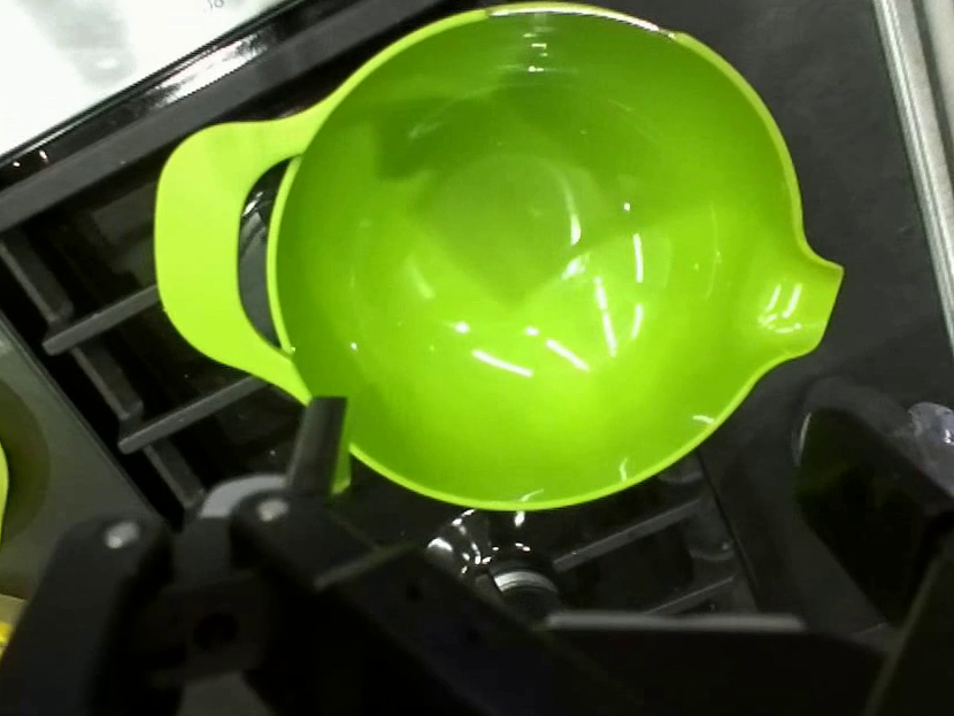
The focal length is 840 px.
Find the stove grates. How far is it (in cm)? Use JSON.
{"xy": [189, 410], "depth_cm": 42.1}
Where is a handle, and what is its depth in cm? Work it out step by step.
Pixel: (197, 244)
Edges: (228, 365), (246, 122)
Span in pixels = sqrt((246 - 228)**2 + (365 - 122)**2) = 244 px
True span ~ 8.6 cm
Distance = focal length * true span / span in pixels = 840 * 8.6 / 244 = 29.6 cm
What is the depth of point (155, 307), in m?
0.43
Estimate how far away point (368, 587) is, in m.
0.09
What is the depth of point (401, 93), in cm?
29.7
